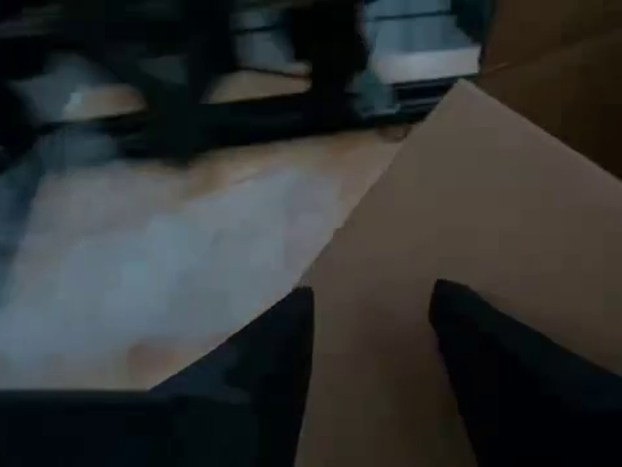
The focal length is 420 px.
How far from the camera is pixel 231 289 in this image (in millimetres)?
409

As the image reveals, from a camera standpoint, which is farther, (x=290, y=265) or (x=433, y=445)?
(x=290, y=265)

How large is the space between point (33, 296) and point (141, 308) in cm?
10.6

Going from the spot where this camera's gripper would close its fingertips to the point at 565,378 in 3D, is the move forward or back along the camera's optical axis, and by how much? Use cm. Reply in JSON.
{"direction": "back", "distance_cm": 4.9}

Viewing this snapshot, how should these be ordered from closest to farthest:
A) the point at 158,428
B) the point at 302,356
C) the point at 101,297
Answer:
the point at 158,428
the point at 302,356
the point at 101,297

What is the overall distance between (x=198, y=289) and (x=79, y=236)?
0.511 ft

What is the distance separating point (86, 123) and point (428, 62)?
0.52 meters

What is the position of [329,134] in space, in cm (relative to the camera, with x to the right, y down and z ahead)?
(2.7, -13.8, 58.4)

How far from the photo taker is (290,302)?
0.09 m

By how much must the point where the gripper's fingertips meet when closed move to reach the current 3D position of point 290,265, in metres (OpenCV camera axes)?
(-0.036, 0.013, 0.320)

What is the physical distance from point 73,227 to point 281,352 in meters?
0.47

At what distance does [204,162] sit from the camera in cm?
54.2

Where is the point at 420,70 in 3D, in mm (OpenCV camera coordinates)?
(178, -263, 669)

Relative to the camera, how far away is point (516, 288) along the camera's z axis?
0.311 ft

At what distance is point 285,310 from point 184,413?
5.4cm

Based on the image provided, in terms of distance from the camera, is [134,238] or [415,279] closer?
[415,279]

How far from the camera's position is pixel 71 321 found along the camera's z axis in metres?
0.39

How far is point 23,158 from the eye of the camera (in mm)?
536

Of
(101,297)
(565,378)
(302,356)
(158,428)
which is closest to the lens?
(158,428)

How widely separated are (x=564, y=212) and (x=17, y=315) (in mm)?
449

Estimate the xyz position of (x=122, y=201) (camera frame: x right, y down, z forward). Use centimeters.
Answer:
(-21.6, -3.7, 49.4)

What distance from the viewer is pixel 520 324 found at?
0.260 ft

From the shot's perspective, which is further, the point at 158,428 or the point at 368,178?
the point at 368,178

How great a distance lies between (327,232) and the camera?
458mm

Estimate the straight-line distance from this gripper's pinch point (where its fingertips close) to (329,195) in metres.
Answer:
0.40

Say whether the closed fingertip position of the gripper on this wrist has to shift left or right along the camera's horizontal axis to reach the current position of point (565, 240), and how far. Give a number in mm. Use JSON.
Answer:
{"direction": "right", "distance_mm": 41}

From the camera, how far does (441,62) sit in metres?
0.69
